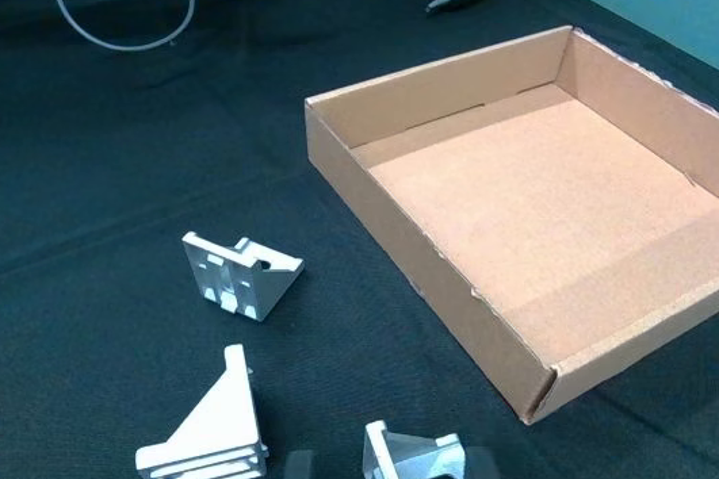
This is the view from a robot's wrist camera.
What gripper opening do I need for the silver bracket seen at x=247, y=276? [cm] 4.7
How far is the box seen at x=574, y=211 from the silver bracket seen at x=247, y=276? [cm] 18.8
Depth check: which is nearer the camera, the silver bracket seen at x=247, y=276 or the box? silver bracket
